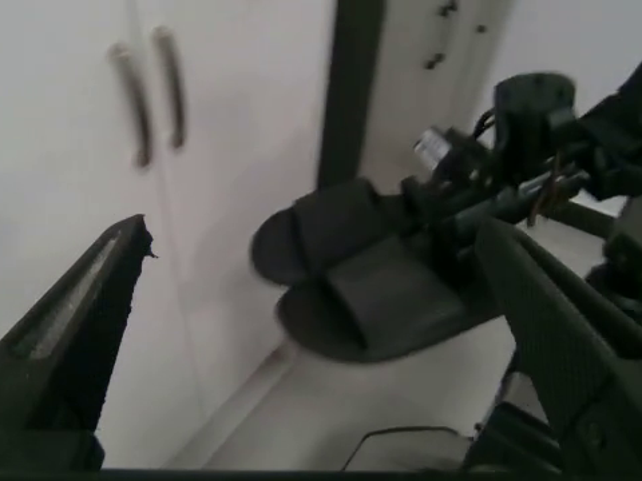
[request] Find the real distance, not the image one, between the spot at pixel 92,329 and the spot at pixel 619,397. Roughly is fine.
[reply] 0.10 m
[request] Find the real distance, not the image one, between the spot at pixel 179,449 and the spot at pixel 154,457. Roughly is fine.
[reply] 0.06 m
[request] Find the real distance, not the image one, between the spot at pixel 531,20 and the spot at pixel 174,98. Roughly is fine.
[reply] 1.31 m
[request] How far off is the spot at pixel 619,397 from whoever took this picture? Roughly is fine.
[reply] 0.08 m
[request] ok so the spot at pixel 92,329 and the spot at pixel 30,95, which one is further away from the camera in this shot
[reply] the spot at pixel 30,95
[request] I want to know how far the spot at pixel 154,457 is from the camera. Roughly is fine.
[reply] 0.43 m
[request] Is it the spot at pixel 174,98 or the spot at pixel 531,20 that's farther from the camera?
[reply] the spot at pixel 531,20
